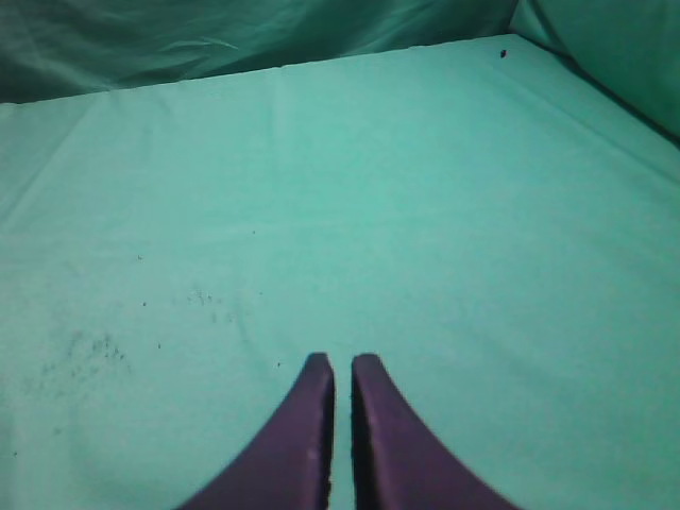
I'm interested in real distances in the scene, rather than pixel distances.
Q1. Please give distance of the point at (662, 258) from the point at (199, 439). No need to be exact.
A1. That's roughly 294 millimeters.

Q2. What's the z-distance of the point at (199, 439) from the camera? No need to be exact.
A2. Approximately 269 millimeters.

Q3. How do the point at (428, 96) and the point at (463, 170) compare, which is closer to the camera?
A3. The point at (463, 170) sits closer.

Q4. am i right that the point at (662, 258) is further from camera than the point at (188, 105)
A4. No.

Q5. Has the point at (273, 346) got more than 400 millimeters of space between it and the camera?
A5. No.

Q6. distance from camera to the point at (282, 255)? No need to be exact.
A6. It's 379 millimeters away.

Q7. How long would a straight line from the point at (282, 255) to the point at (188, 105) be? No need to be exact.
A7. About 329 millimeters apart.

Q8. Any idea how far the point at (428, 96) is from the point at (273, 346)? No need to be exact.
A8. Roughly 358 millimeters.

